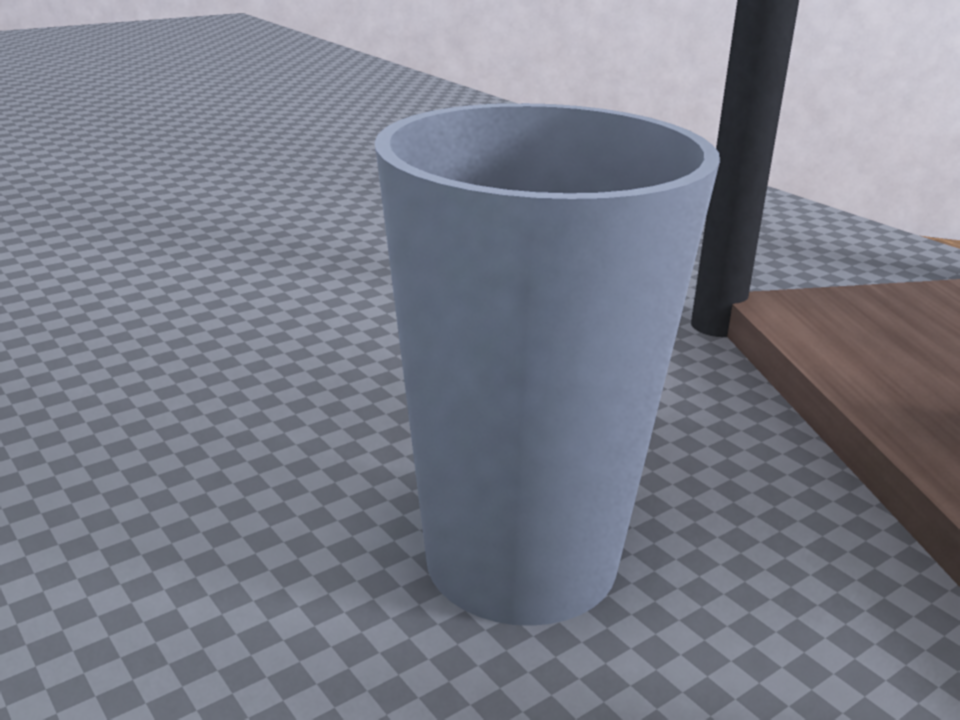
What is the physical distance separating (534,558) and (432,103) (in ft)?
1.729

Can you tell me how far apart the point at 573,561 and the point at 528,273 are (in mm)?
77

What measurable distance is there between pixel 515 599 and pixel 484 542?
0.059 feet

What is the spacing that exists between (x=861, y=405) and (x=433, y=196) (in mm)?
181

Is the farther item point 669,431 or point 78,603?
point 669,431

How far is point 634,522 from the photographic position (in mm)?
267

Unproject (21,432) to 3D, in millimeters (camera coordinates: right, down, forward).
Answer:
(-142, 22, 299)

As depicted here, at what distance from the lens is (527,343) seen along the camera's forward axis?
186 mm

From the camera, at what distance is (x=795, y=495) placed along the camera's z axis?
280mm

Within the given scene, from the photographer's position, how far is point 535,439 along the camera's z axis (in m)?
0.199

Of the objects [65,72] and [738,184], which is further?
[65,72]

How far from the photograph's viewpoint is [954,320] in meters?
0.356

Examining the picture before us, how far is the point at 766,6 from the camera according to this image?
314mm

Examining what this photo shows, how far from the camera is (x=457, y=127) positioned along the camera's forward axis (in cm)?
22.5

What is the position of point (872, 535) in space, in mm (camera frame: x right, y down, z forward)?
(107, 48, 265)

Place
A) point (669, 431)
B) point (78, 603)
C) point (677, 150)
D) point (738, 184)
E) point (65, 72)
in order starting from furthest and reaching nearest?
point (65, 72), point (738, 184), point (669, 431), point (78, 603), point (677, 150)

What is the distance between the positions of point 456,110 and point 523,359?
69 millimetres

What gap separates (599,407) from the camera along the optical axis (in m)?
0.198

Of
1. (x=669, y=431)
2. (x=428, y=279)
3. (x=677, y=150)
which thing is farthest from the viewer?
(x=669, y=431)

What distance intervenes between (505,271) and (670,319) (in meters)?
0.041

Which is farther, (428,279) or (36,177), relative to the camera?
(36,177)

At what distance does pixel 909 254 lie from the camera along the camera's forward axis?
453mm

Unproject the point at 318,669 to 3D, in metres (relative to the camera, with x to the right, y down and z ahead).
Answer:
(-0.036, 0.069, 0.217)
